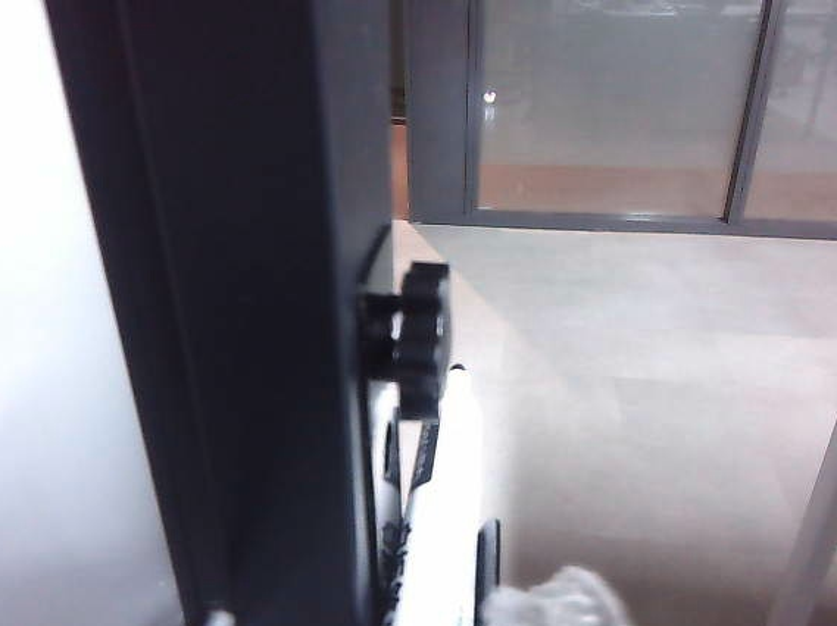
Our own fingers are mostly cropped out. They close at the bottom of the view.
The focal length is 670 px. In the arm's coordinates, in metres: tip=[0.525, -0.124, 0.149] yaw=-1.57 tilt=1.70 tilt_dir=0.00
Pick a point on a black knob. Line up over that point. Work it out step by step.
Black knob: pixel (418, 334)
Spot straight below the gripper: (360, 610)
Gap right in the image ≈ 0.008 m
Gap up in the image ≈ 0.010 m
Image right, in the arm's axes = (cos(yaw), sin(yaw)) = (cos(-1.57), sin(-1.57)) = (0.001, -1.000)
Image up, in the arm's axes = (-sin(yaw), cos(yaw)) = (1.000, 0.001)
Move = gap right × image right + gap up × image up = 0.008 × (0.001, -1.000) + 0.010 × (1.000, 0.001) = (0.010, -0.008) m
Goal = tip + move = (0.525, -0.124) + (0.010, -0.008) = (0.535, -0.132) m
Distance to move = √(0.010² + (-0.008)²) = 0.013 m
Lined up before the move (within 0.02 m)? 0.013 < 0.02, so yes
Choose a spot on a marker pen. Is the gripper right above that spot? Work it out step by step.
Marker pen: pixel (437, 516)
Spot straight below the gripper: (360, 610)
Gap right in the image ≈ 0.011 m
Gap up in the image ≈ 0.029 m
Image right, in the arm's axes = (cos(yaw), sin(yaw)) = (cos(-1.57), sin(-1.57)) = (0.001, -1.000)
Image up, in the arm's axes = (-sin(yaw), cos(yaw)) = (1.000, 0.001)
Move = gap right × image right + gap up × image up = 0.011 × (0.001, -1.000) + 0.029 × (1.000, 0.001) = (0.029, -0.011) m
Goal = tip + move = (0.525, -0.124) + (0.029, -0.011) = (0.554, -0.135) m
Distance to move = √(0.029² + (-0.011)²) = 0.031 m
Lined up (within 0.02 m)? 0.031 ≥ 0.02, so no
